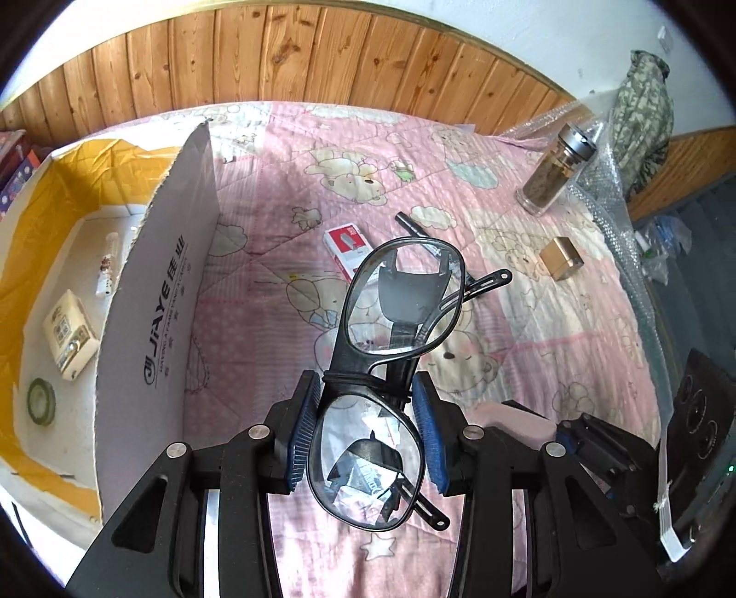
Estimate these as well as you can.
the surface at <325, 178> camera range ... 33.2 centimeters
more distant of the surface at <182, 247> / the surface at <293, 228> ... The surface at <293, 228>
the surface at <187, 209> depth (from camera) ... 16.9 centimeters
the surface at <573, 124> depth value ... 29.2 centimeters
